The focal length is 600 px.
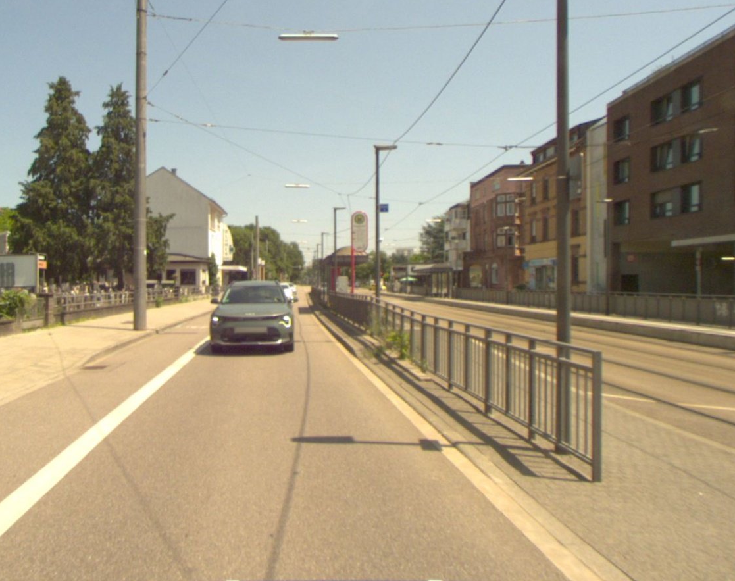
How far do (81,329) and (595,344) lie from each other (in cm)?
1474

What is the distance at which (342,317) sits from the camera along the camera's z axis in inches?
864

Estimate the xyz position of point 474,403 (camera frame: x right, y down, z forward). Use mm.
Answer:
(1264, 1456, 8312)

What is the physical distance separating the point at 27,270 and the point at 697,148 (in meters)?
37.7

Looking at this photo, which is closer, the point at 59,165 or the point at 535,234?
the point at 59,165

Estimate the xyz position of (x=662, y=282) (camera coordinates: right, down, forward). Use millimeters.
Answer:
(19879, -595, 48300)

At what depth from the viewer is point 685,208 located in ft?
131

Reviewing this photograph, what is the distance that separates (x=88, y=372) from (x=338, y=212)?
17.5 metres

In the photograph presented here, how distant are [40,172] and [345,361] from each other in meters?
36.5

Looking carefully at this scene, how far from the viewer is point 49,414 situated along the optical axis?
22.9 feet

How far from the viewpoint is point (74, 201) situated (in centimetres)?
3857

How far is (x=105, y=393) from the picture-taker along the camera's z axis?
837cm

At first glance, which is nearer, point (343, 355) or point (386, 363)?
point (386, 363)

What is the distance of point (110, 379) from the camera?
9.70 m

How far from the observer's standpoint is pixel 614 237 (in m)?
47.7

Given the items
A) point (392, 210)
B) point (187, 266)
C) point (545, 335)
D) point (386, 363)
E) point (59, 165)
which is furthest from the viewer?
point (187, 266)

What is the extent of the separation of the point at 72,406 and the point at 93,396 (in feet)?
2.50

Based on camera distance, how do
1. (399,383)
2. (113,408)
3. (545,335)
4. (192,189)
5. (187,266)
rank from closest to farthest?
(113,408) < (399,383) < (545,335) < (187,266) < (192,189)

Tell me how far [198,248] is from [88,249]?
23970 millimetres

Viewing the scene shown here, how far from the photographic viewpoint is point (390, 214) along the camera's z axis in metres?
15.0

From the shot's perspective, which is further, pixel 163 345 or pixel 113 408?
pixel 163 345

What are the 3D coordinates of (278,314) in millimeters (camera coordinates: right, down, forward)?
(-2090, 548, 13216)

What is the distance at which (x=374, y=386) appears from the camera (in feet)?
31.4
